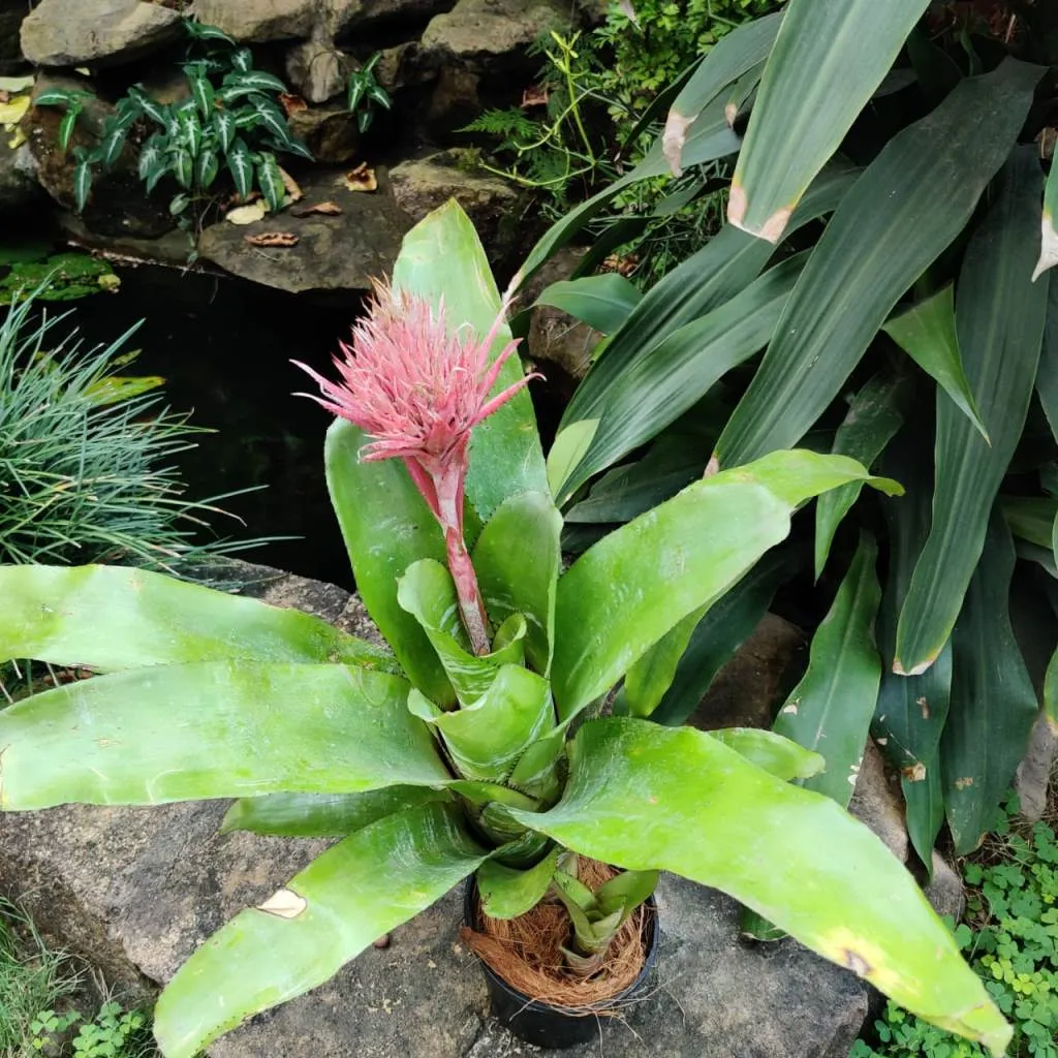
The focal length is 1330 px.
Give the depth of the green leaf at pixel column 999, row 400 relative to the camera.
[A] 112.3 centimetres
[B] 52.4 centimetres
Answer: A
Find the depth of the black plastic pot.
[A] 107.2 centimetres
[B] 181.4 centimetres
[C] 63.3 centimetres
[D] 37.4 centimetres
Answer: A
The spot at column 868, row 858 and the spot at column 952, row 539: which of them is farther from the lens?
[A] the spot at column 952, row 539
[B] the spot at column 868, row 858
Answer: A
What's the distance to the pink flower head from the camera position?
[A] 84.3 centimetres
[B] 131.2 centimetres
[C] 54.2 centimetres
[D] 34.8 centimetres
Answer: A
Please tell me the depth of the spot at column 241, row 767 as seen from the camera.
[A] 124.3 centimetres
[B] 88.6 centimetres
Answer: B
